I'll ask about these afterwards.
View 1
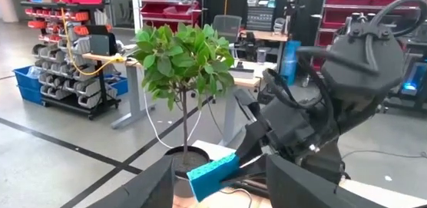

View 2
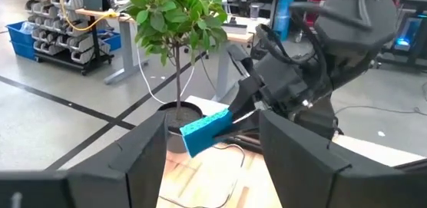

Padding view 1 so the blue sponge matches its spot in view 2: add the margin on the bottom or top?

bottom

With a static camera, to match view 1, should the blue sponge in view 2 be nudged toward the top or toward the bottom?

toward the bottom

